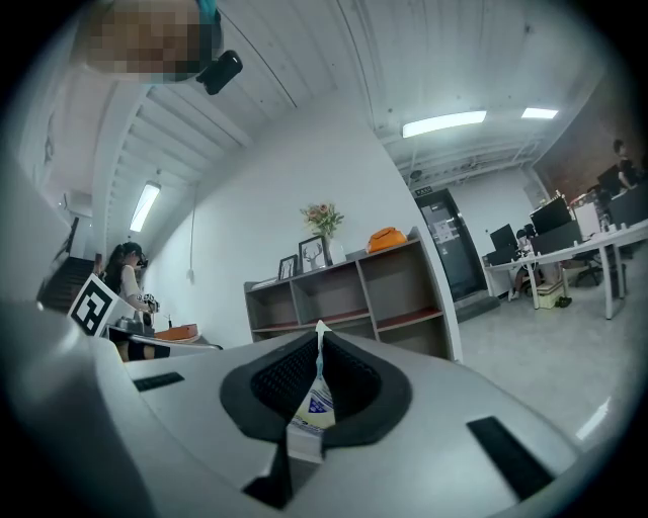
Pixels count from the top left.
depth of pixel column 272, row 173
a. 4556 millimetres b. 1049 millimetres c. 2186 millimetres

b

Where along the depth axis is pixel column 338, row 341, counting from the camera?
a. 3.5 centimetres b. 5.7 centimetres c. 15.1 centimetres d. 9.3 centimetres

d

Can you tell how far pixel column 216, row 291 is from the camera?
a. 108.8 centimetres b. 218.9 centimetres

a

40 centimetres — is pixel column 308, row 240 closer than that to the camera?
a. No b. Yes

a

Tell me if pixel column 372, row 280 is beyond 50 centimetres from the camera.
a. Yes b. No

a

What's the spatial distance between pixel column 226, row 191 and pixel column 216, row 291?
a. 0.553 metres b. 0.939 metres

b

